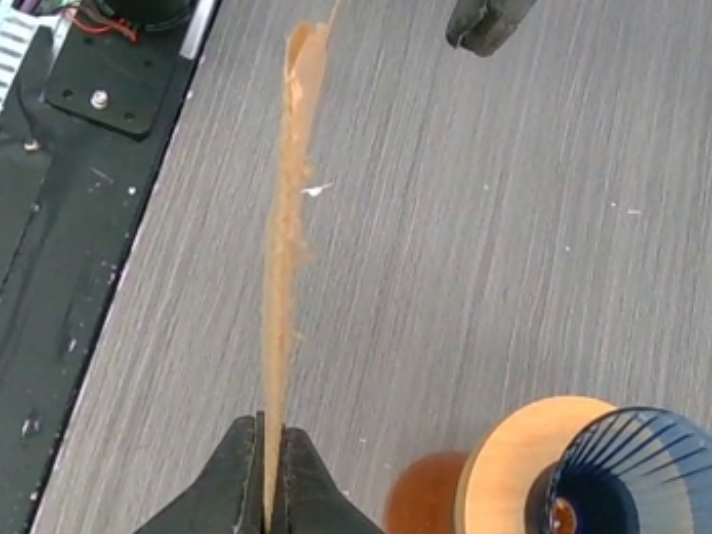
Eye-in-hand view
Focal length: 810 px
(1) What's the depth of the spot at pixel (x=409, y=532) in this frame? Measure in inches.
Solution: 19.4 in
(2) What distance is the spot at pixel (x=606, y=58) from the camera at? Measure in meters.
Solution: 0.656 m
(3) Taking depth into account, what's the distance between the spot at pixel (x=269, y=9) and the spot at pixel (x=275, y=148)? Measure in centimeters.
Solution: 10.6 cm
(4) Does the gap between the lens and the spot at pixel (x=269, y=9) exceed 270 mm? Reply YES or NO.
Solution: YES
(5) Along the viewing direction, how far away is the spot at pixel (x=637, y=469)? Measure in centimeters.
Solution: 37.7 cm
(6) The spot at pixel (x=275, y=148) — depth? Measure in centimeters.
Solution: 54.5 cm
